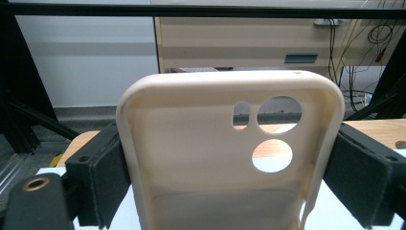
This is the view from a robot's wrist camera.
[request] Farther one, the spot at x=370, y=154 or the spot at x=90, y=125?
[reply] spot at x=90, y=125
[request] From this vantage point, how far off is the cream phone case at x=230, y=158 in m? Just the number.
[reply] 0.082
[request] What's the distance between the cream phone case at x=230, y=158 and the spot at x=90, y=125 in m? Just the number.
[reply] 1.482
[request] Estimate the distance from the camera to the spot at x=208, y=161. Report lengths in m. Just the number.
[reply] 0.083
